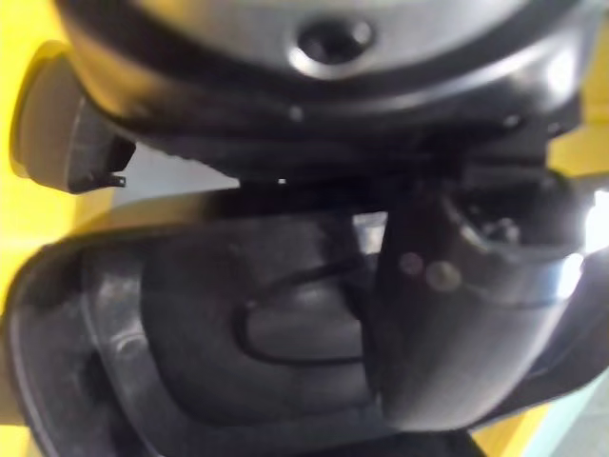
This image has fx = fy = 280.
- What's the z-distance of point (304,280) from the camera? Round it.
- 11 centimeters
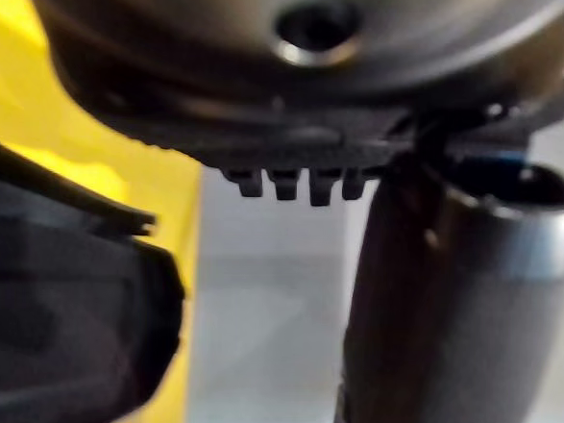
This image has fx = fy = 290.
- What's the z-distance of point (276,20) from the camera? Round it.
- 4 centimeters
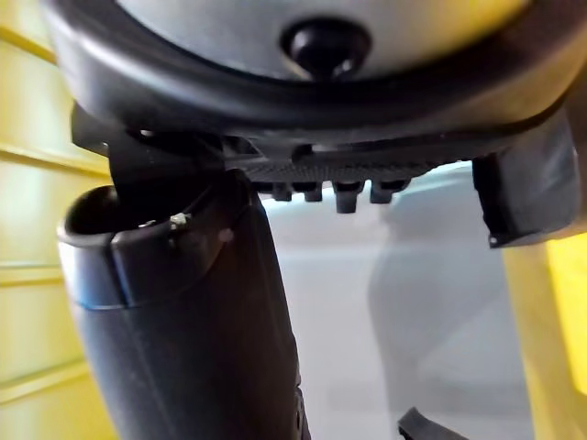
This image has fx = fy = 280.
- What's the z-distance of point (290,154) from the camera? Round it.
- 7 centimeters
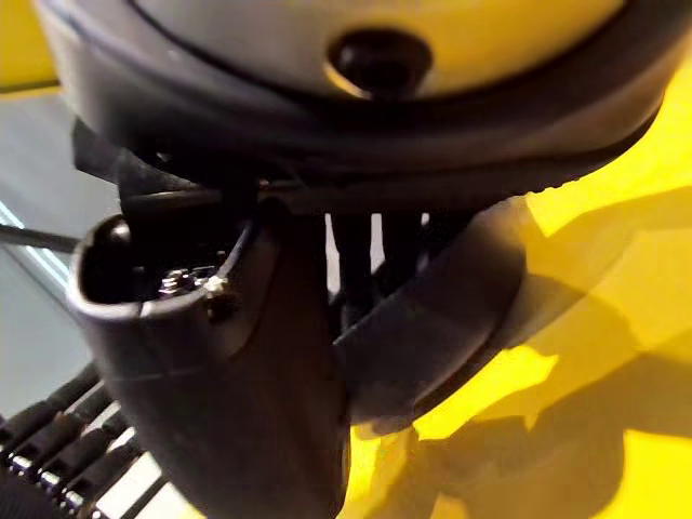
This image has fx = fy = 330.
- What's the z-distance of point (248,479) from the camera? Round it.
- 7 centimeters
